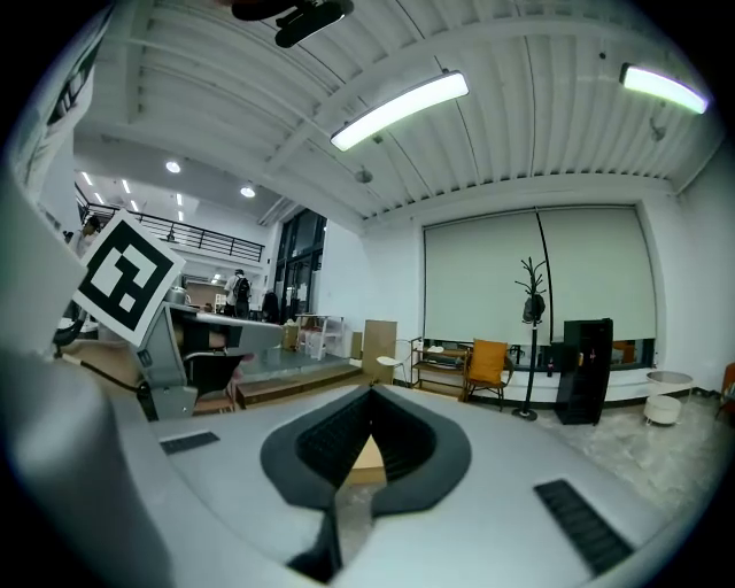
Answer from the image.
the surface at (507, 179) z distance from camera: 179.7 centimetres.
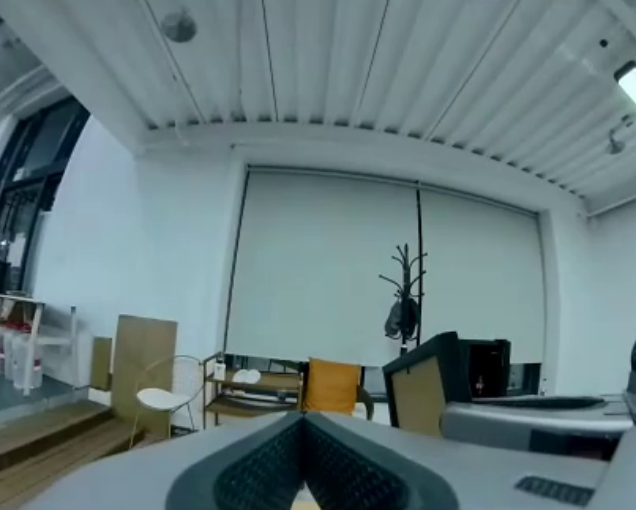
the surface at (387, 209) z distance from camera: 241.2 centimetres.
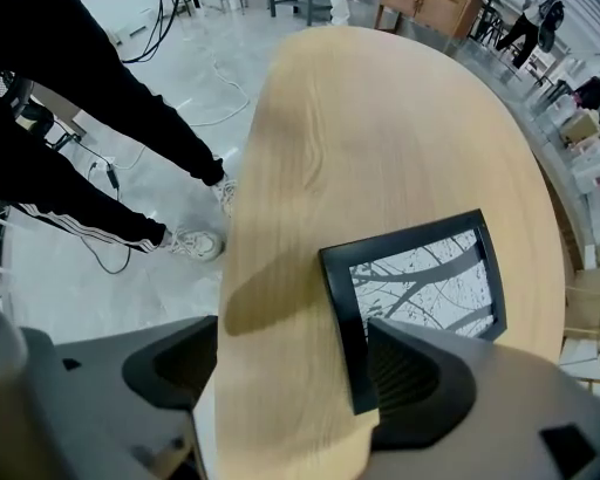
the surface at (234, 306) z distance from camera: 12.0 centimetres.
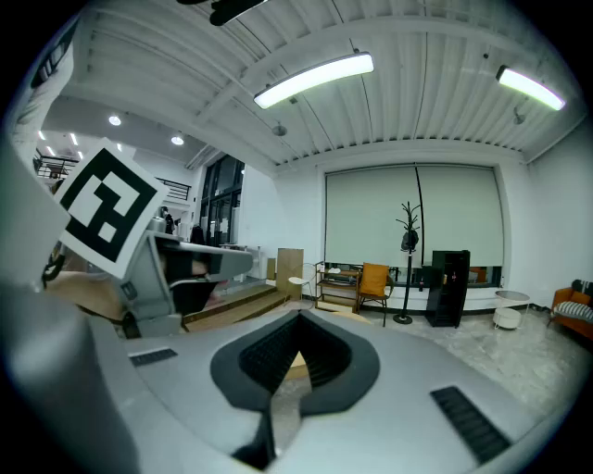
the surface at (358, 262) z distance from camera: 241.1 centimetres.
